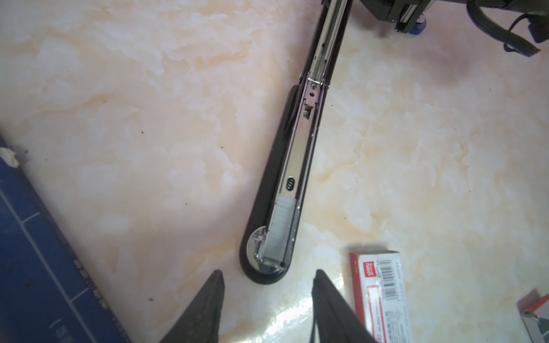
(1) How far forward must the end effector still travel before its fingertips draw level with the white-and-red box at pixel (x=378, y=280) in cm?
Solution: 3 centimetres along the approach axis.
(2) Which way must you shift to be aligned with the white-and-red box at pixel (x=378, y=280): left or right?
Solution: For the white-and-red box at pixel (x=378, y=280), it's right.
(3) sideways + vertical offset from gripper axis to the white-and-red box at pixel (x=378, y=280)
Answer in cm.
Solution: It's 9 centimetres right and 5 centimetres down in the gripper's frame.
